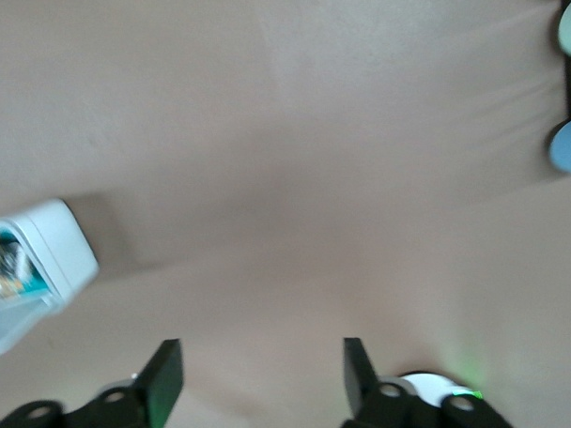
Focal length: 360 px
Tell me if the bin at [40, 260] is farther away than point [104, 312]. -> no
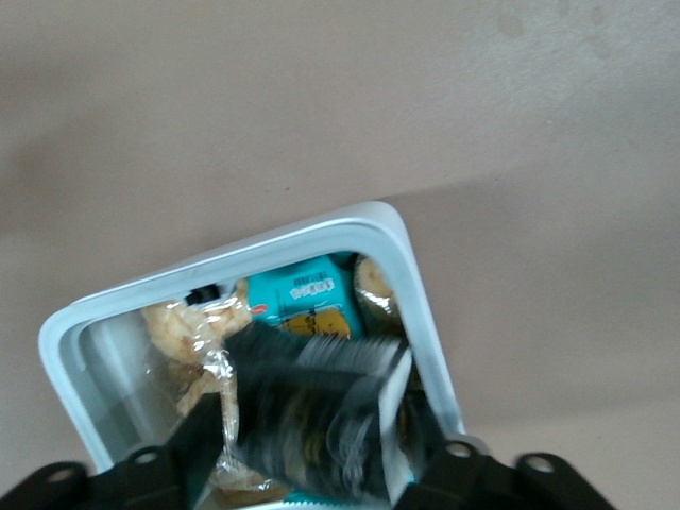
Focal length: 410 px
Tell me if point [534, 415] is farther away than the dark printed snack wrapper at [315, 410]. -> yes
